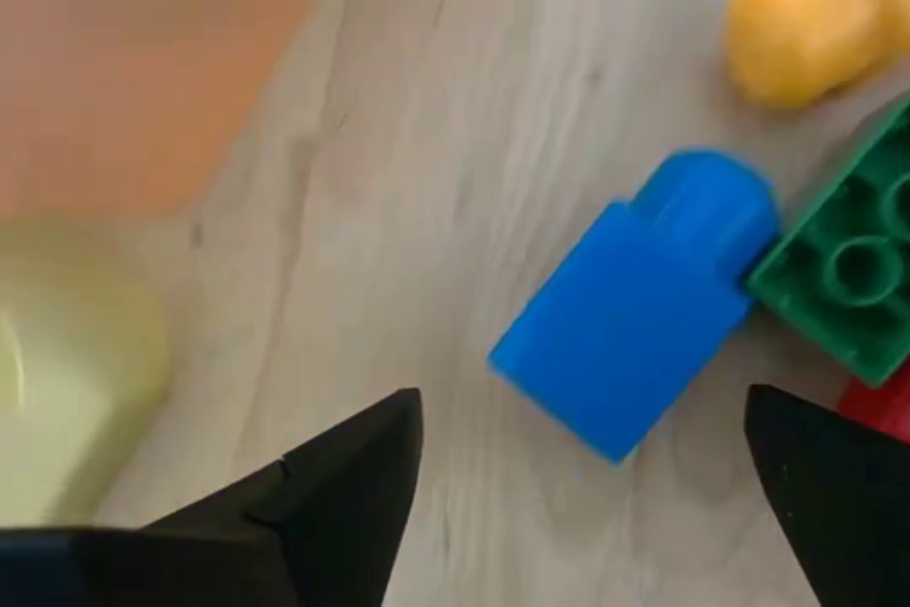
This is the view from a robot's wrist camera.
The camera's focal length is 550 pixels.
Horizontal centring requires the blue brick at x=636, y=329 to move toward the left.
Horizontal centring requires the green brick at x=890, y=236 to move toward the left.
Toward the green brick at x=890, y=236, the blue brick at x=636, y=329 must move in the image in this vertical direction: up.
